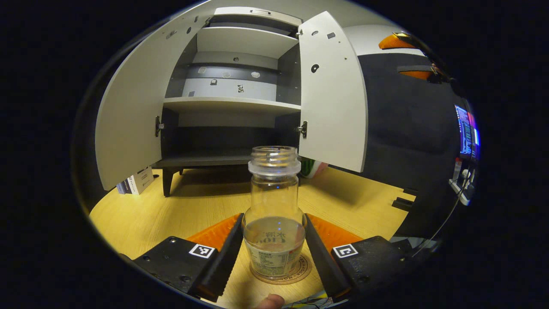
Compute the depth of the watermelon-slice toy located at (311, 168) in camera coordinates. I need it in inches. That's 22.4 in.
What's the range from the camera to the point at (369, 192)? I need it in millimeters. Estimated at 417 mm.
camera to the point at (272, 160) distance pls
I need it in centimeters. Around 9.4 cm.
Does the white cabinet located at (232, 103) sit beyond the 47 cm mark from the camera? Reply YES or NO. NO
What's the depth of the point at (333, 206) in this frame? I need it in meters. Its depth is about 0.352 m.
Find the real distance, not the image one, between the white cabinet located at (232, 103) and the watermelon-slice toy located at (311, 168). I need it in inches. 16.6 in
